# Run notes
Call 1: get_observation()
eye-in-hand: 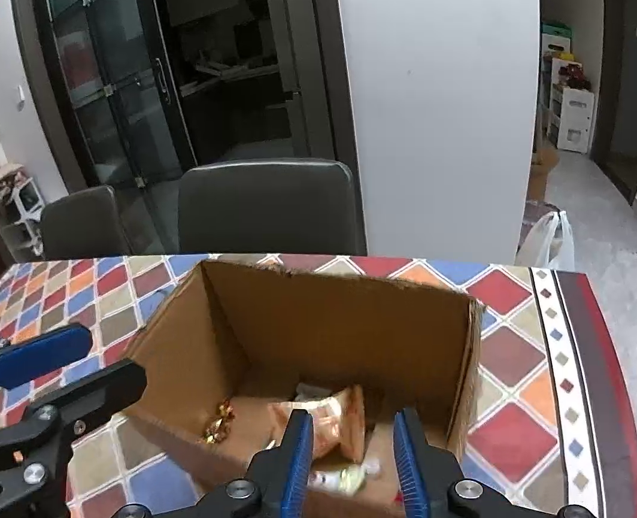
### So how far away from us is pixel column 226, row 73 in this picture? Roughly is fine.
10 ft

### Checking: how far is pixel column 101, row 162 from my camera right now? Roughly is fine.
5 ft

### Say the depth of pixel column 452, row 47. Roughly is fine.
3 ft

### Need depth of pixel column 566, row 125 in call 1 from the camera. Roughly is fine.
8 ft

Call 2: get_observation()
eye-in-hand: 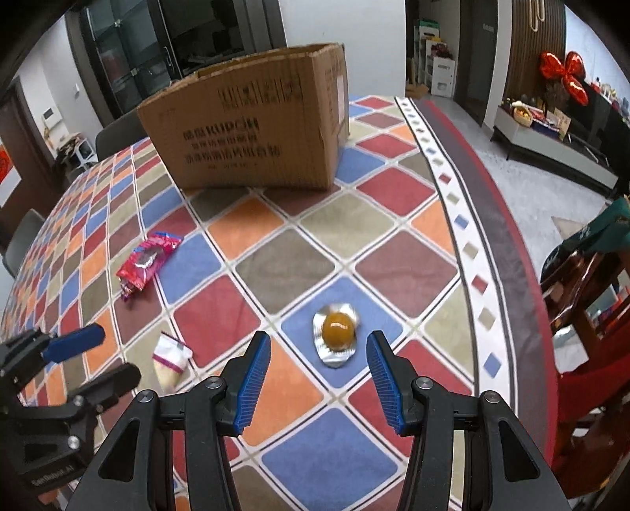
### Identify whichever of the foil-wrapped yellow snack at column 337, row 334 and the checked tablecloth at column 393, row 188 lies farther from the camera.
the checked tablecloth

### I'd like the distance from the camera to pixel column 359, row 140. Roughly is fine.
1 ft

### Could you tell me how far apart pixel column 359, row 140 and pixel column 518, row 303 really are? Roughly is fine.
1 ft

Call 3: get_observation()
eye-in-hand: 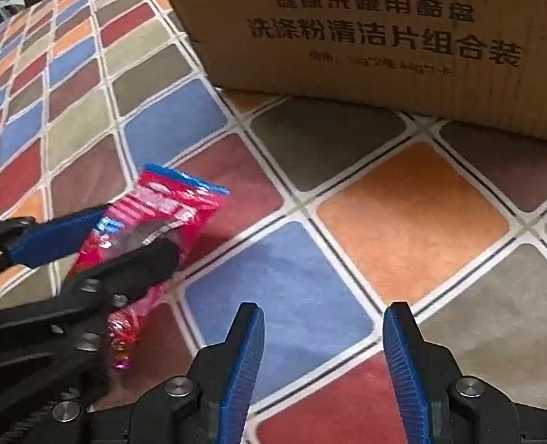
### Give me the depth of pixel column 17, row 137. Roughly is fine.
1 ft

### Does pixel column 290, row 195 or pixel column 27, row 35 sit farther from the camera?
pixel column 27, row 35

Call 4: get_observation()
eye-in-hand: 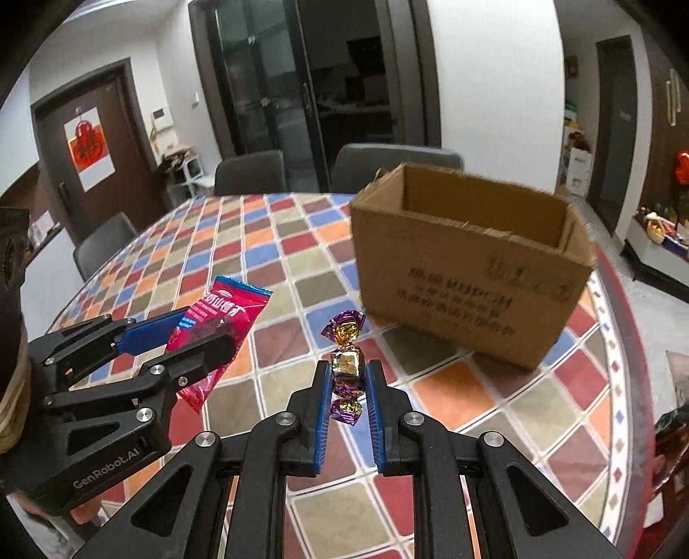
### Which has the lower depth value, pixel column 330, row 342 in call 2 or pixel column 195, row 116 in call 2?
pixel column 330, row 342 in call 2

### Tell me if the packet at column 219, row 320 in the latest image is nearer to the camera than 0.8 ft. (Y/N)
Y

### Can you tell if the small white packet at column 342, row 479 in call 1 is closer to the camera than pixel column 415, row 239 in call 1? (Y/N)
Y

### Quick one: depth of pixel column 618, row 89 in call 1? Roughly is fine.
7 ft

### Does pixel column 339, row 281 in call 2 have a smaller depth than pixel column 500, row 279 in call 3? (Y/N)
N

